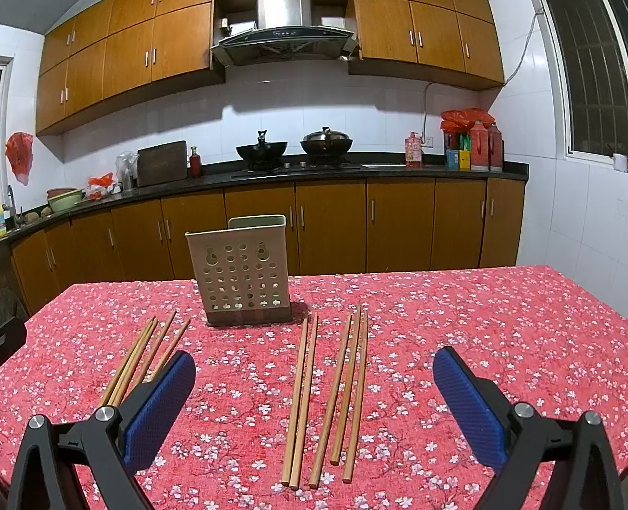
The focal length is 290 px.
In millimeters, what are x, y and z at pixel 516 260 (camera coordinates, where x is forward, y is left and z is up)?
(1708, -1473, -22)

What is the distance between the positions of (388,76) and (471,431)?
2.276 metres

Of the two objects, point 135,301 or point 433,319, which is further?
point 135,301

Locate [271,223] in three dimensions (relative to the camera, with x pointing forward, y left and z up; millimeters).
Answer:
(409, 62, 45)

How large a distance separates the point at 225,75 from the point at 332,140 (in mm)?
996

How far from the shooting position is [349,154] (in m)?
1.974

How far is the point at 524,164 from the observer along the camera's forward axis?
1.509 metres

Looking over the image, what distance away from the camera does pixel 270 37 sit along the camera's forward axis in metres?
1.307

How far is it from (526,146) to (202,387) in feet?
7.114

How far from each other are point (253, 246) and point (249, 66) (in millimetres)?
1963

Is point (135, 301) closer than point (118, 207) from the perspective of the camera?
Yes

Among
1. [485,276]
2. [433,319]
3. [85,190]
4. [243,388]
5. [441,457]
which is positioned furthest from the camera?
[85,190]

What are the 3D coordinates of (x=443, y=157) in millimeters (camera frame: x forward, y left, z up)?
(1998, -1013, 775)

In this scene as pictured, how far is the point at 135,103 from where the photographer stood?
65.94 inches

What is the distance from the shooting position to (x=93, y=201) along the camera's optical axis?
1.541 meters

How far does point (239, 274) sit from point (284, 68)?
1944mm

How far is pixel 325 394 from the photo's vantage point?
0.884ft

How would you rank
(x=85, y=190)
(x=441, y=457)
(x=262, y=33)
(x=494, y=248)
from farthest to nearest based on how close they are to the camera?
(x=85, y=190) → (x=494, y=248) → (x=262, y=33) → (x=441, y=457)

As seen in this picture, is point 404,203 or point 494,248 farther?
point 494,248

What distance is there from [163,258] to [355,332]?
1501 millimetres

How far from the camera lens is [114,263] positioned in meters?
1.513

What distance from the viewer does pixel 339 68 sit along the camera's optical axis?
1.770 meters

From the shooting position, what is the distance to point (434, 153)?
78.75 inches
